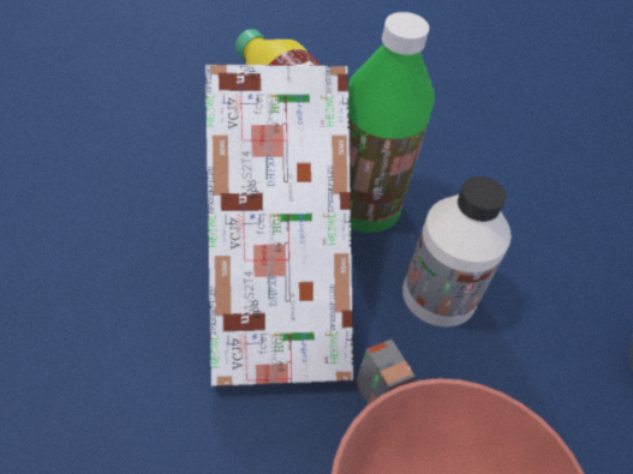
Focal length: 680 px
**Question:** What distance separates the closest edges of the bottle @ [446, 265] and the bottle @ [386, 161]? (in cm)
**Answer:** 4.6 centimeters

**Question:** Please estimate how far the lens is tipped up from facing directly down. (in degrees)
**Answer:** 39 deg

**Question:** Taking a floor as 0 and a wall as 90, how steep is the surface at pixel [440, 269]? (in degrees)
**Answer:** 90 deg

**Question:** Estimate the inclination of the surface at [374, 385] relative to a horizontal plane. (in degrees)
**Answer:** 90 deg

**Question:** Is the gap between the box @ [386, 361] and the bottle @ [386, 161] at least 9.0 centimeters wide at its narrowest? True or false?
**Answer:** true

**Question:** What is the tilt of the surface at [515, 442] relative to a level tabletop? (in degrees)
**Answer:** 63 deg

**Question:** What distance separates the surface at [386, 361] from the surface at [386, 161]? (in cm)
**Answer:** 15.7 centimeters

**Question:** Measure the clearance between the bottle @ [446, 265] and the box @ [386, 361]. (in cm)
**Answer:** 6.1 centimeters

